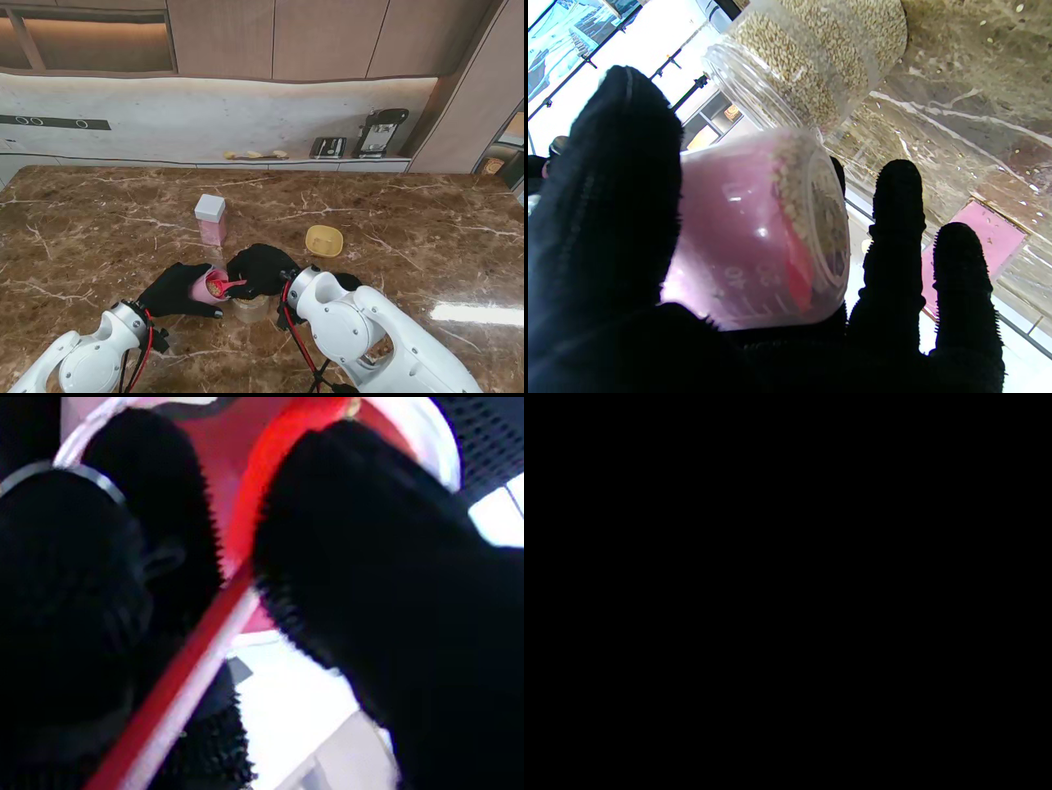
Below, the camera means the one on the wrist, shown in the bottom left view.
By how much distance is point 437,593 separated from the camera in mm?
80

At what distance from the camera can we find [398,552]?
86 mm

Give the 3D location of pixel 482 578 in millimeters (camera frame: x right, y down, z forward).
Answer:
(20, -1, 79)

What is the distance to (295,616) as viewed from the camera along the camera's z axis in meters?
0.093

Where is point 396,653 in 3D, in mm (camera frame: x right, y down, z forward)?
(13, 6, 80)

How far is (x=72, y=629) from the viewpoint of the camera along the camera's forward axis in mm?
77

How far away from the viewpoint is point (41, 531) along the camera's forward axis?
0.263ft

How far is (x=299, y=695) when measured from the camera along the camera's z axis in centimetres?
102.5

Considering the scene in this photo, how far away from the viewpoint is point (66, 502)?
83 millimetres

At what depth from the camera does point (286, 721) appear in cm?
98.0

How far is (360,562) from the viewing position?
8.7 centimetres

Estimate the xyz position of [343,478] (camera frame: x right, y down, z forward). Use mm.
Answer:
(9, -14, 94)
